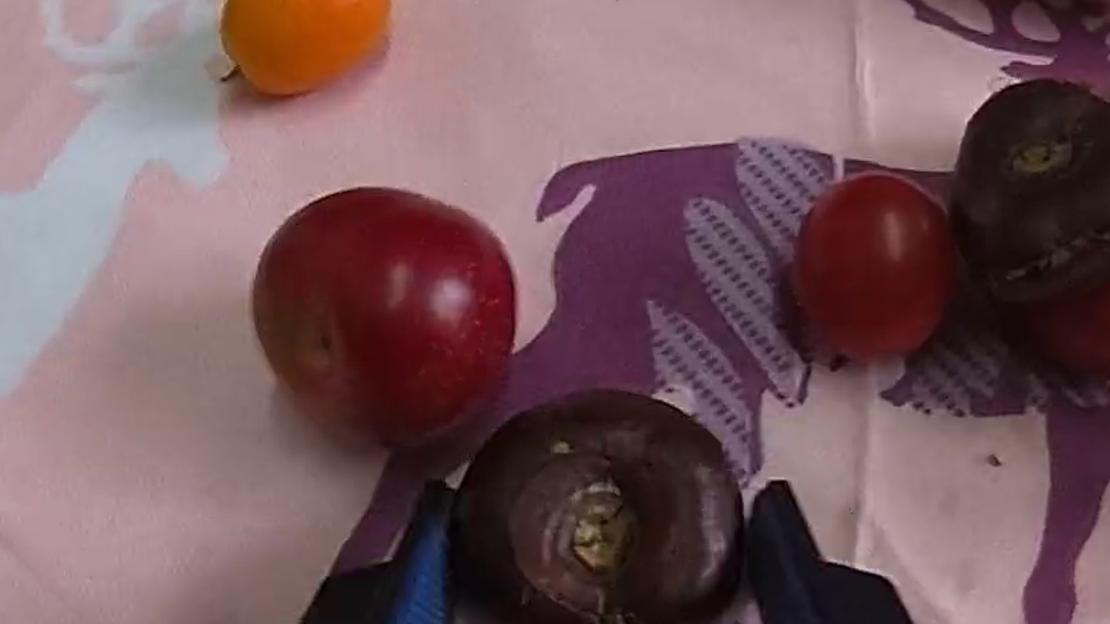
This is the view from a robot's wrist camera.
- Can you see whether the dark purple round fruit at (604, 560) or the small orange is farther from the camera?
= small orange
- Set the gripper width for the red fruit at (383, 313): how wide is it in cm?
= 4.0
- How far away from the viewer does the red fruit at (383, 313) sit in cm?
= 11.0
